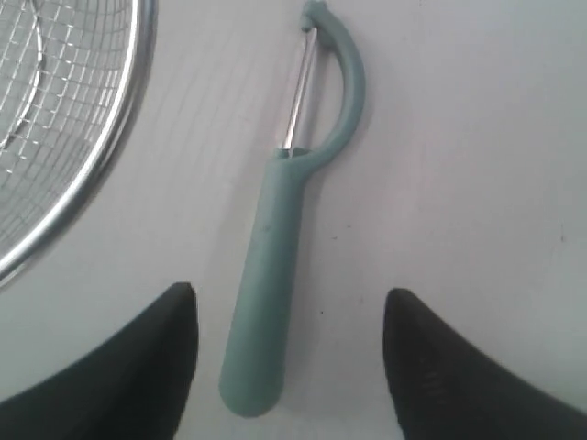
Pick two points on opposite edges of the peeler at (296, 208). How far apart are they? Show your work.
True span ≈ 16.1 cm
Opposite edges: (247, 416), (341, 23)
Span in pixels = √((341 - 247)² + (416 - 23)²) = 404 px
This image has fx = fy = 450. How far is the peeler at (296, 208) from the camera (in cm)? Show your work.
Distance from the camera = focal length · true span / span in pixels = 450 · 16.1 / 404 = 17.9 cm
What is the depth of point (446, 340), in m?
0.089
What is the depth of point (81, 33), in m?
0.170
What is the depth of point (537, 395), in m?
0.069
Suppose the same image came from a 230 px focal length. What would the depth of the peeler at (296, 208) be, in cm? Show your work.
Distance from the camera = focal length · true span / span in pixels = 230 · 16.1 / 404 = 9.2 cm
